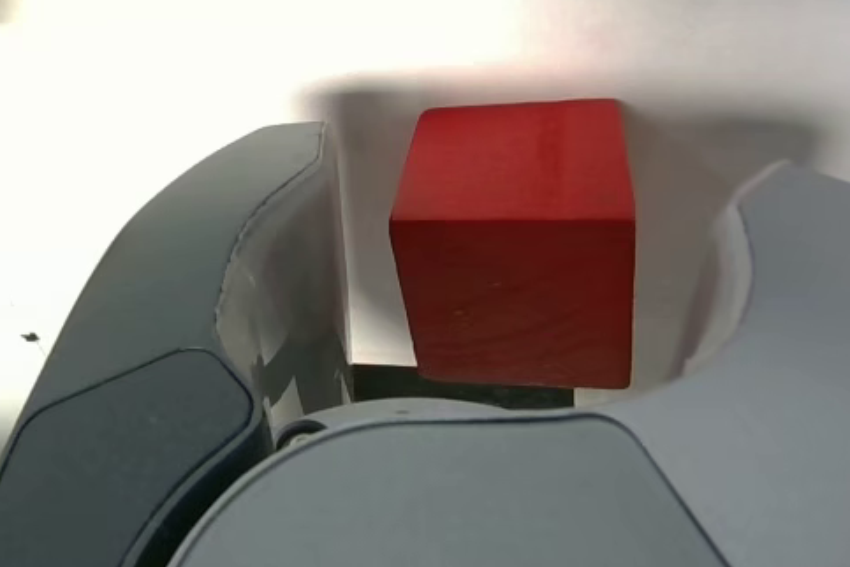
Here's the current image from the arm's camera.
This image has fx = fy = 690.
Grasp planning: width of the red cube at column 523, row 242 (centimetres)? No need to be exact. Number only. 4
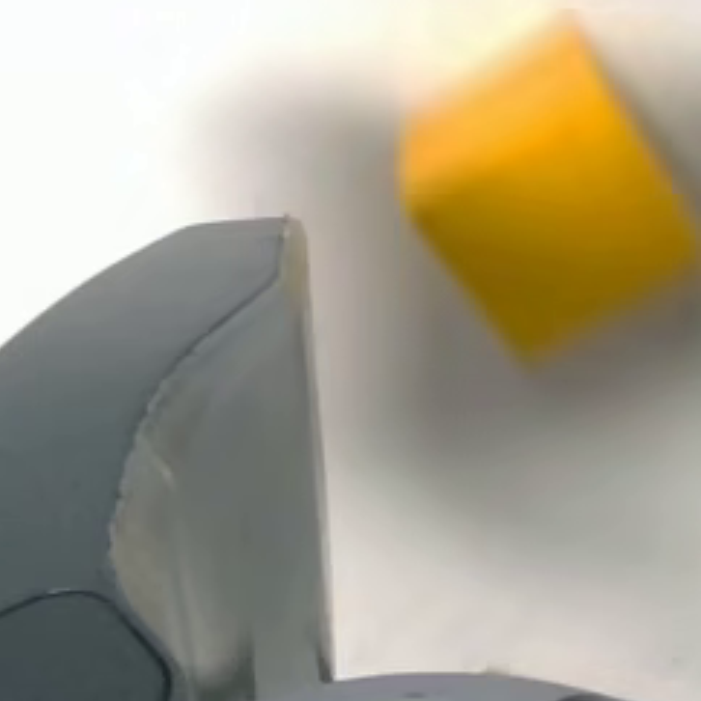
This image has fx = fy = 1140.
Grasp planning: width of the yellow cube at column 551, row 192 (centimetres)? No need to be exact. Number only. 4
